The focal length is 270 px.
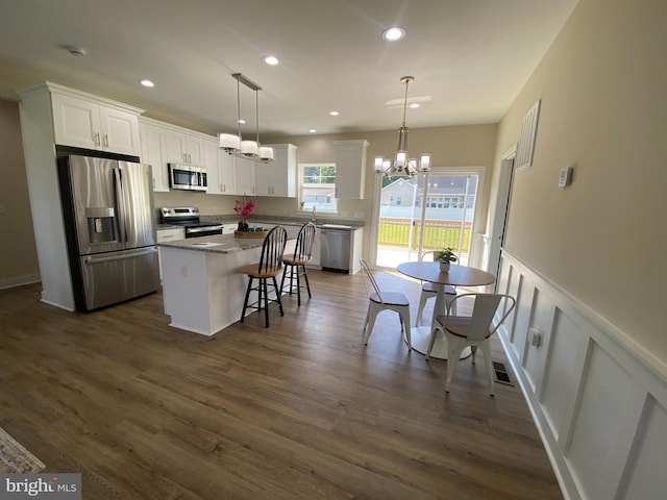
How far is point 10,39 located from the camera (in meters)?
2.45

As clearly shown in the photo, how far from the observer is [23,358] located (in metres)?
2.36

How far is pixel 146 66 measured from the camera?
2906 mm

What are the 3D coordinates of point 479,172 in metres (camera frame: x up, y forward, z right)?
(1.37, 4.82, 2.59)

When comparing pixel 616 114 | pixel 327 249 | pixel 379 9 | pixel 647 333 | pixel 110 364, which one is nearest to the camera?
pixel 647 333

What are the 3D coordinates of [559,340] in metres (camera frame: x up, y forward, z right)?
(-0.56, 1.71, 1.41)

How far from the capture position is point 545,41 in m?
2.24

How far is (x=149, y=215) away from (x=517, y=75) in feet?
15.7

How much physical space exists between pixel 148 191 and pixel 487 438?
455cm

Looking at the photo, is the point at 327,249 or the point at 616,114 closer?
the point at 616,114

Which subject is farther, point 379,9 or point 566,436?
point 379,9

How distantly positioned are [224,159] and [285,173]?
124 centimetres

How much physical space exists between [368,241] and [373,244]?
130 millimetres

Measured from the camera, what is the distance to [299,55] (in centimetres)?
258

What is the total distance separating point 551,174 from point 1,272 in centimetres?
678

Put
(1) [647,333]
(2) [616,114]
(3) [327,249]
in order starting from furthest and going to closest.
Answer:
(3) [327,249]
(2) [616,114]
(1) [647,333]

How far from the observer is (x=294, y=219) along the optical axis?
6277 millimetres

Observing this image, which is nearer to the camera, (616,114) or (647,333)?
(647,333)

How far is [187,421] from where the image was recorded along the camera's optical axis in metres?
1.79

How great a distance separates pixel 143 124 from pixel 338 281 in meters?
3.91

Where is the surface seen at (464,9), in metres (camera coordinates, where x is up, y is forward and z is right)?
(1.69, 1.91, 0.92)

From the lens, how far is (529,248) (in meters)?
2.38

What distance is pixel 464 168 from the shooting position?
4.86m
